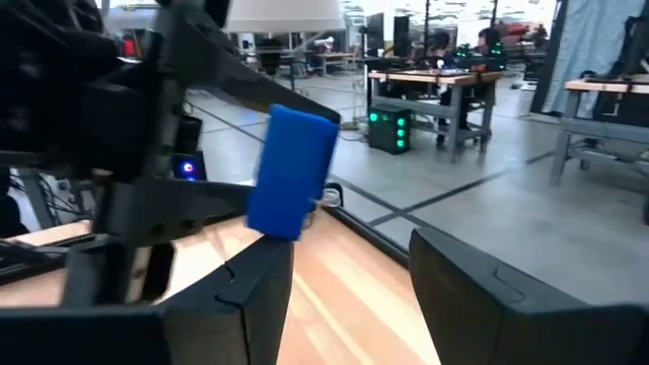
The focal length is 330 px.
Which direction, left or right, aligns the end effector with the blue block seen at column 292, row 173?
Left.
